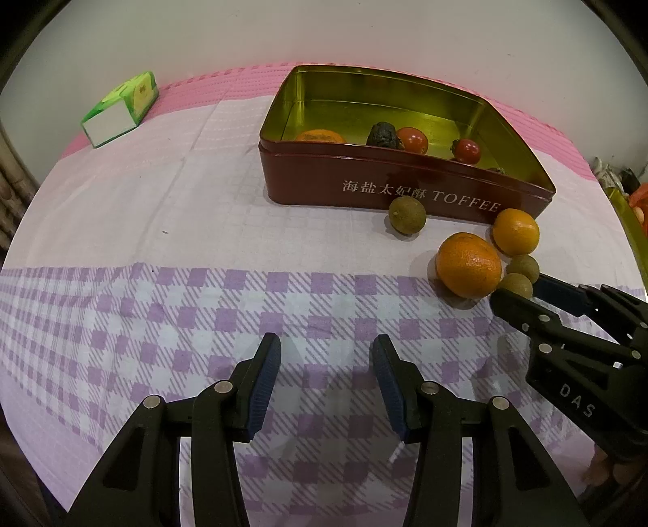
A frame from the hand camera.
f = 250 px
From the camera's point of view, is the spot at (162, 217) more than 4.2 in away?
yes

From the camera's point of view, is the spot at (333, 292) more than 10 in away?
no

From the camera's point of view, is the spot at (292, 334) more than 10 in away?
no

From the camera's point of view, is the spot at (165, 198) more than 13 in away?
no

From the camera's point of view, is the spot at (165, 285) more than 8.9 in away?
no

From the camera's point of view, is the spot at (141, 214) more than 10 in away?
no

